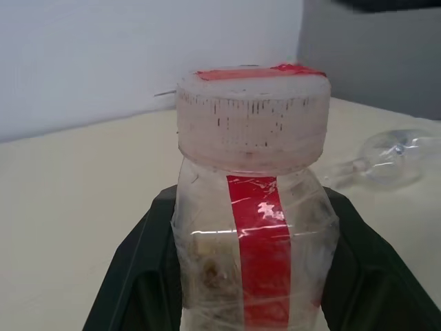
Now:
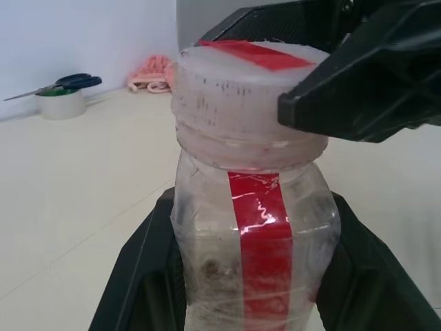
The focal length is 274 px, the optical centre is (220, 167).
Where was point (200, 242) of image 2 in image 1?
moved
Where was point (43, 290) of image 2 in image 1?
hidden
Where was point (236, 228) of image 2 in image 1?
moved
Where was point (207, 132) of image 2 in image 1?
moved
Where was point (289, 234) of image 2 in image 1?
moved
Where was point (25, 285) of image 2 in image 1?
hidden
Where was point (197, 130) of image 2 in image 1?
moved
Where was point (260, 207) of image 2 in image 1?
moved
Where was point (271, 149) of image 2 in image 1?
moved
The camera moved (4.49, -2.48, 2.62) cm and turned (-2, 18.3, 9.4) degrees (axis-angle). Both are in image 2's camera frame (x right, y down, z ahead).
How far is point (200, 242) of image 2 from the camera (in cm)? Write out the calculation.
Same point in image 1: it moved, so can't triangulate
Depth by eye ≈ 6.0 cm
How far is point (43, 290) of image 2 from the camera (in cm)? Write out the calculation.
Same point in image 1: hidden, so can't triangulate
Depth by eye ≈ 21.4 cm
